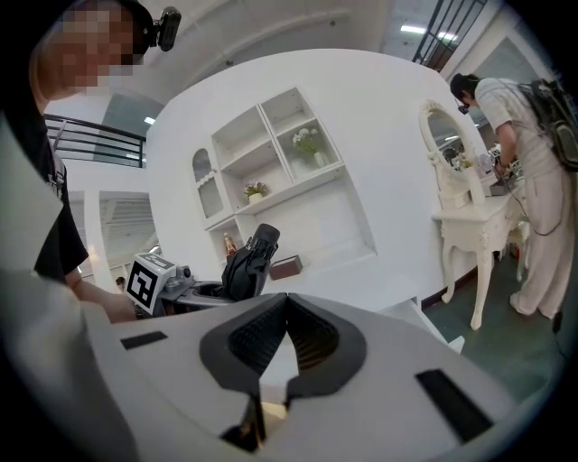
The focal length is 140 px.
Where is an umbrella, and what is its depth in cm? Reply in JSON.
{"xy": [248, 262], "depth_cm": 18.8}
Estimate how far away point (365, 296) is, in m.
0.417
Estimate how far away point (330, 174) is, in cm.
73.5
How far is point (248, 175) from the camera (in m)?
1.018
